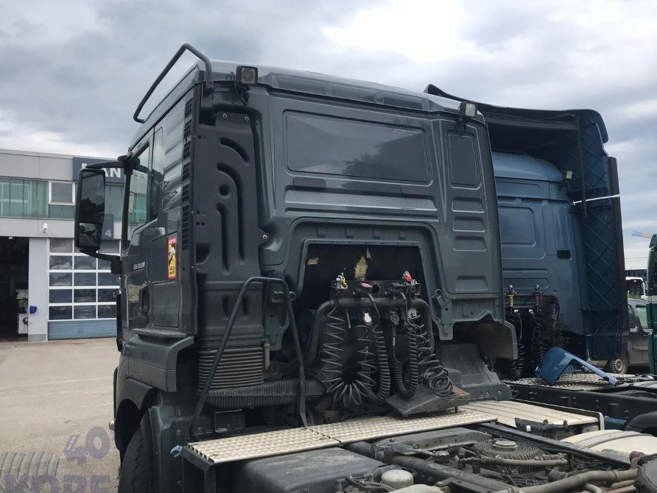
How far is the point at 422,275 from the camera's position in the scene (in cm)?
390

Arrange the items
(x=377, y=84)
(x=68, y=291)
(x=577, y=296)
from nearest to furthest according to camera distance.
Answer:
(x=377, y=84), (x=577, y=296), (x=68, y=291)

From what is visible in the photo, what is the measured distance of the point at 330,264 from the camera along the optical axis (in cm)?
375

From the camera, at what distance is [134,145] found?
4976 millimetres

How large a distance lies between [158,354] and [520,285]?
12.0 feet

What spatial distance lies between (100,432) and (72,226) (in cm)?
1969

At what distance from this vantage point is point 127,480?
3.65 m

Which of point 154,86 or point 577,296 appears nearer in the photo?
point 154,86

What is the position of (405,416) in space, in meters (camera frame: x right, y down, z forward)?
(0.44, 0.97, 3.47)

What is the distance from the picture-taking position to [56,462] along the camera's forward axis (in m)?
6.64

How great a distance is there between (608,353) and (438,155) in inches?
128

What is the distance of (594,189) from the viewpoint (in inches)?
242

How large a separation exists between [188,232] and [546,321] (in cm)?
379

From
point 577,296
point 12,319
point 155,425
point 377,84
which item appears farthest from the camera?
point 12,319

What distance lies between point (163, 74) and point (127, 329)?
6.27ft

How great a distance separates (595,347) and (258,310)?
13.6 feet

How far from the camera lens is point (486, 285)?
413 centimetres

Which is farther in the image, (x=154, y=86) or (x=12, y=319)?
(x=12, y=319)

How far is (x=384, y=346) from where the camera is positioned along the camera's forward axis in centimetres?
355

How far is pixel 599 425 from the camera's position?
11.4 feet

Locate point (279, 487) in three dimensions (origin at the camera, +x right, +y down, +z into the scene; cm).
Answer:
(-19, 92, 234)

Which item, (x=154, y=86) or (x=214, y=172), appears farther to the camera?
(x=154, y=86)

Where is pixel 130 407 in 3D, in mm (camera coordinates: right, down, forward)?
(-1372, 1114, 4290)
